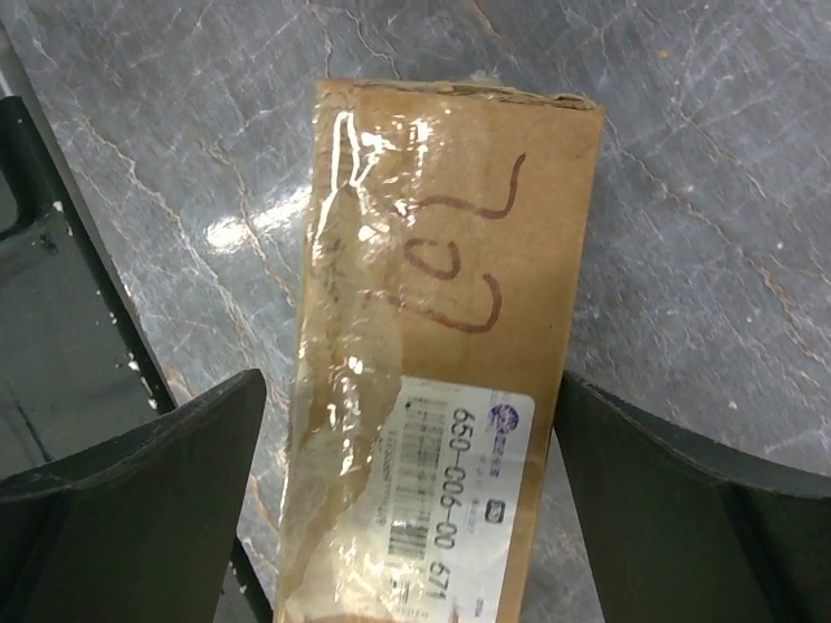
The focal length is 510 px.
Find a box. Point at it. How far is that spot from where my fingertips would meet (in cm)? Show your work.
Where the fingertips would meet: pixel (406, 383), depth ~ 14.9 cm
Box: pixel (451, 188), depth ~ 12.8 cm
Forward = object depth - fingertip depth = 12.8 - 14.9 = -2.1 cm
Right of the fingertips ~ 1.1 cm
Down from the fingertips ~ -5.2 cm
Straight-line distance = sqrt(forward**2 + right**2 + down**2) = sqrt((-2.1)**2 + 1.1**2 + (-5.2)**2) = 5.7 cm
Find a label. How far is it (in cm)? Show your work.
Pixel: (448, 461)
Edges: (373, 492), (514, 517)
Apparent size = sqrt((514 - 373)**2 + (517 - 492)**2) = 143 px
True size ~ 3.9 cm
Distance from the camera = focal length * true size / apparent size = 510 * 3.9 / 143 = 13.9 cm
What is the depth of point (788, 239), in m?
0.186
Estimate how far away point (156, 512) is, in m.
0.088
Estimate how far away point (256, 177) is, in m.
0.207
